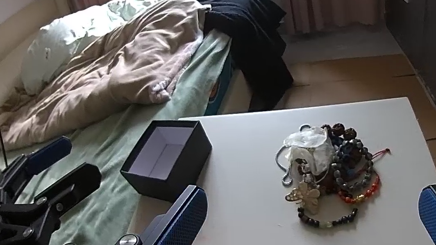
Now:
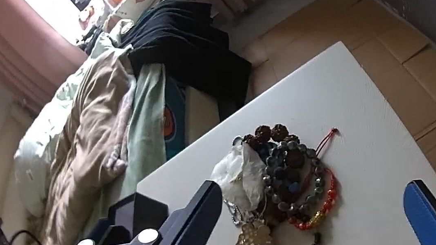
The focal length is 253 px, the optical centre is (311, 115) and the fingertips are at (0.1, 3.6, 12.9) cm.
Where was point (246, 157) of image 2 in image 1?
[326, 137]
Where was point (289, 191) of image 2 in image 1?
[346, 173]
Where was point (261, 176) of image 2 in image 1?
[332, 155]
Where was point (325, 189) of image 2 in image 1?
[370, 183]
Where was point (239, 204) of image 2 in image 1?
[307, 166]
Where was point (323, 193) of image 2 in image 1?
[368, 185]
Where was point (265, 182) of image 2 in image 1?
[334, 160]
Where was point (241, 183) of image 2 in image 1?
[313, 153]
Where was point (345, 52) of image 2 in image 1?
[410, 105]
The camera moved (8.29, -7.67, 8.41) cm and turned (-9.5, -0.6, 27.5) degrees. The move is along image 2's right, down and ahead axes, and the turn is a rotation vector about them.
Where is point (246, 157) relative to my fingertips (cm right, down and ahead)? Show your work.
Same point in image 1: (326, 137)
Lens distortion: small
With the camera's turn undone = (326, 137) rotated by (9.5, 0.6, -27.5) degrees = (327, 86)
Disparity in x = 327 − 246 = 81 px
Pixels from centre = 327 − 311 = 16 px
Depth = (focal length × move right − pixels from centre × move ahead) ÷ disparity = (253 × 8.29 − 16 × 8.41) ÷ 81 = (2097.37 − 134.56) ÷ 81 = 1962.81 ÷ 81 = 24.2 cm
Right of the camera ≈ -6.4 cm
Down from the camera ≈ 4.1 cm
Offset = (right, down, depth) − fingertips = (-6.4, 4.1, 24.2) − (0.1, 3.6, 12.9) = (-6.5, 0.5, 11.3) cm
Between the fingers? no
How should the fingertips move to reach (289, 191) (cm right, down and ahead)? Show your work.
Same point in image 1: (346, 173)
Lens distortion: small
With the camera's turn undone = (346, 173) rotated by (9.5, 0.6, -27.5) degrees = (361, 109)
Disparity in y = 109 − 191 = -82 px
Pixels from centre = 109 − 115 = -6 px
Depth = (focal length × move down − pixels from centre × move ahead) ÷ disparity = (253 × (-7.67) − (-6) × 8.41) ÷ (-82) = (-1940.51 − (-50.46)) ÷ (-82) = -1890.05 ÷ (-82) = 23.0 cm
Right of the camera ≈ -2.0 cm
Down from the camera ≈ 7.2 cm
Offset = (right, down, depth) − fingertips = (-2.0, 7.2, 23.0) − (0.1, 3.6, 12.9) = (-2.1, 3.6, 10.1) cm
Between the fingers? no
